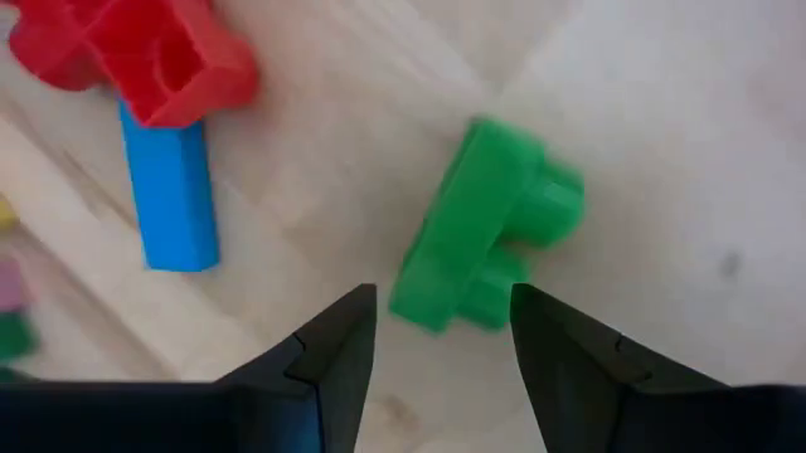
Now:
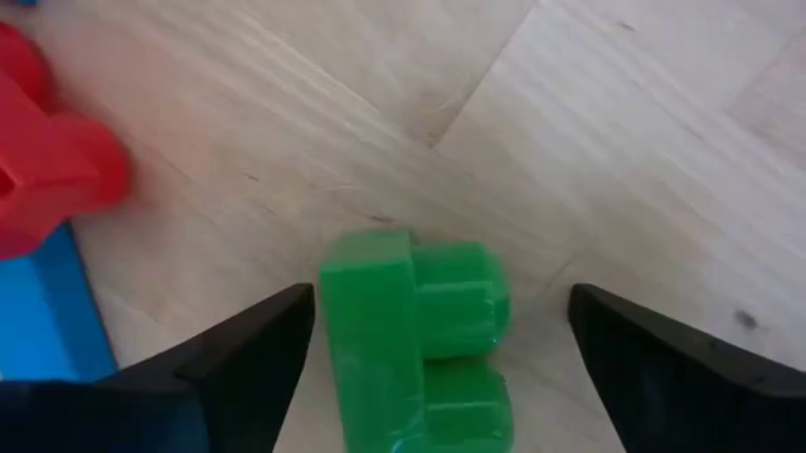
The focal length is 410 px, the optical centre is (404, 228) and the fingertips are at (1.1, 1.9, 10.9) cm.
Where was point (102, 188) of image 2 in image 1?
[239, 87]
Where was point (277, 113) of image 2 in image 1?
[384, 53]
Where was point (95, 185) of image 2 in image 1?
[242, 83]
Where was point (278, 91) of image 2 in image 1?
[390, 36]
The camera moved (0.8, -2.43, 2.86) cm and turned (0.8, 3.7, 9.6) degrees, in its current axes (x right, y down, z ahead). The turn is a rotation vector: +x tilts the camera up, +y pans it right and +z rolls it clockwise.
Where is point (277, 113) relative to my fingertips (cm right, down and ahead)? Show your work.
Same point in image 1: (384, 53)
Lens distortion: small
Corrected for the turn = (384, 53) rotated by (-0.8, -3.7, -9.6) degrees = (329, 66)
Parallax in x = 329 - 277 = 52 px
Pixels from centre = 329 - 404 = -75 px
Depth = (focal length × move right - pixels from centre × move ahead) / parallax = (410 × 0.8 - (-75) × 2.86) / 52 = (328 - (-214.5)) / 52 = 542.5 / 52 = 10.4 cm
Right of the camera = (x - centre x) × depth / focal length = (277 - 404) × 10.4 / 410 = -3.2 cm
Down from the camera = (y - centre y) × depth / focal length = (113 - 228) × 10.4 / 410 = -2.9 cm
From the fingertips = (right, down, depth) - fingertips = (-3.2, -2.9, 10.4) - (1.1, 1.9, 10.9) = (-4.3, -4.8, -0.5) cm
Between the fingers? no
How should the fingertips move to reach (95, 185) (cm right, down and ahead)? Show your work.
Same point in image 1: (242, 83)
Lens distortion: small
Corrected for the turn = (242, 83) rotated by (-0.8, -3.7, -9.6) degrees = (189, 117)
Parallax in x = 189 - 95 = 94 px
Pixels from centre = 189 - 404 = -215 px
Depth = (focal length × move right - pixels from centre × move ahead) / parallax = (410 × 0.8 - (-215) × 2.86) / 94 = (328 - (-614.9)) / 94 = 942.9 / 94 = 10.0 cm
Right of the camera = (x - centre x) × depth / focal length = (95 - 404) × 10.0 / 410 = -7.5 cm
Down from the camera = (y - centre y) × depth / focal length = (185 - 228) × 10.0 / 410 = -1.0 cm
From the fingertips = (right, down, depth) - fingertips = (-7.5, -1.0, 10.0) - (1.1, 1.9, 10.9) = (-8.6, -2.9, -0.9) cm
Between the fingers? no
